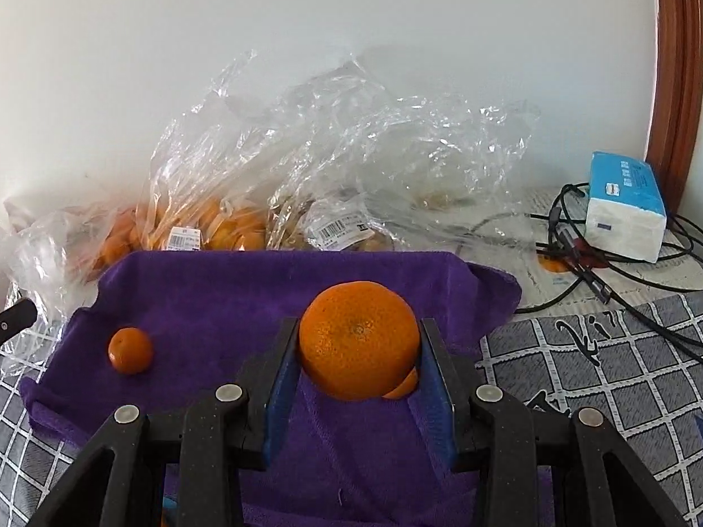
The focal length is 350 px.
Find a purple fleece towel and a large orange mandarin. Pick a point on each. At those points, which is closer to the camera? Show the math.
Purple fleece towel: pixel (353, 482), depth ≈ 16.1 cm
Large orange mandarin: pixel (359, 339), depth ≈ 9.8 cm
Compare the depths: 9.8 < 16.1
Answer: large orange mandarin
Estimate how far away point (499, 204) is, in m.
0.334
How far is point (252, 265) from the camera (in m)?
0.296
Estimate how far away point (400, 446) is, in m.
0.178
